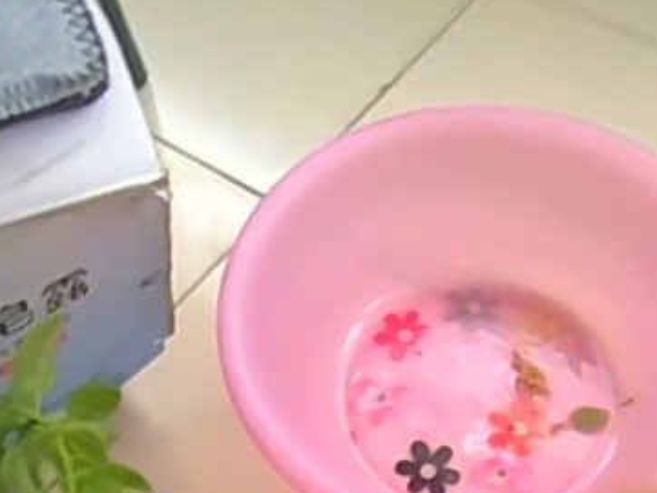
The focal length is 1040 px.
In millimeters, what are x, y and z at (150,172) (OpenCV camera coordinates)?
(-74, -30, 440)

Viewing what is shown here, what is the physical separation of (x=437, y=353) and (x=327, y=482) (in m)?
0.185

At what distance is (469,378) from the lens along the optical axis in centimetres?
65.2

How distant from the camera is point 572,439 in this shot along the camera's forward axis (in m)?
0.614

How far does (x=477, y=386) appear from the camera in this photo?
2.124 feet

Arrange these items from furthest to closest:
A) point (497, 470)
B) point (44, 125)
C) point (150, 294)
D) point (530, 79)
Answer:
point (530, 79) > point (497, 470) > point (150, 294) > point (44, 125)

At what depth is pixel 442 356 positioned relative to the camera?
2.177 ft

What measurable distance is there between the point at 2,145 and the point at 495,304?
359 mm

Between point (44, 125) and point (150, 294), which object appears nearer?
point (44, 125)

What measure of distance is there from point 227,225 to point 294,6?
0.337 m

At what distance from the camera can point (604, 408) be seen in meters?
0.622

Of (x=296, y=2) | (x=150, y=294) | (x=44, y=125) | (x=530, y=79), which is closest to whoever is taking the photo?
(x=44, y=125)

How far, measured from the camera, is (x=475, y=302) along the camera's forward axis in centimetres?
68.1

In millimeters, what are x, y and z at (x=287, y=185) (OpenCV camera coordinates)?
(-25, -37, 642)

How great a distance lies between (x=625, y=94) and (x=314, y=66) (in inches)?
13.62

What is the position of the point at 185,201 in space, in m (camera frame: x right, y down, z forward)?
(-0.102, -0.031, 0.747)

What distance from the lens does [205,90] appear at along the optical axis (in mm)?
1103

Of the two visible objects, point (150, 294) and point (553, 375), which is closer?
point (150, 294)

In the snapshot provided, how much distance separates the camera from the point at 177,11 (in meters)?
1.045

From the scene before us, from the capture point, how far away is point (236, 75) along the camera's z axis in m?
1.089

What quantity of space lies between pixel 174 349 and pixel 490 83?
34.7 cm

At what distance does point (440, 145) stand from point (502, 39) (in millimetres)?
237

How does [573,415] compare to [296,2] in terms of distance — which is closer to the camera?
[573,415]
